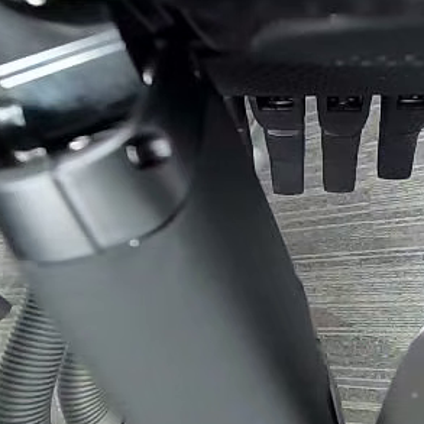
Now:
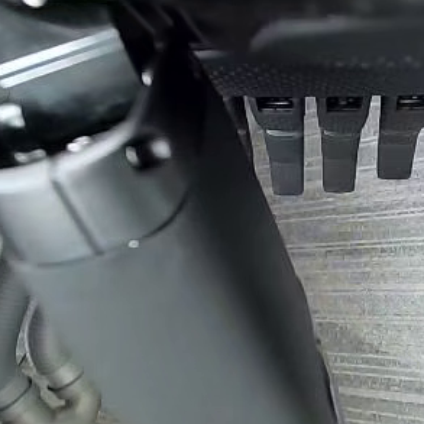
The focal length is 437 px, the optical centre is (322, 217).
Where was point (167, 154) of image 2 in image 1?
on the gripper
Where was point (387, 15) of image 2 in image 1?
on the gripper
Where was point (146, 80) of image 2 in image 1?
on the gripper
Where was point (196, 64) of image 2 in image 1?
on the gripper
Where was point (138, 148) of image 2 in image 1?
on the gripper
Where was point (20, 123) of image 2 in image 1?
on the gripper
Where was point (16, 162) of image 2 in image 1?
on the gripper
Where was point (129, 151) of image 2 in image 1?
on the gripper
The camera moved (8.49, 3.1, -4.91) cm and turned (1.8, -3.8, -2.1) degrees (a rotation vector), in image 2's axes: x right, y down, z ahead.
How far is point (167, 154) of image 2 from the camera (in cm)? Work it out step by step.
Same point in image 1: it moves with the camera, so can't triangulate
Depth ≈ 5.0 cm
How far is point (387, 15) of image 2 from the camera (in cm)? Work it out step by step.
Same point in image 1: it moves with the camera, so can't triangulate
Depth ≈ 5.1 cm
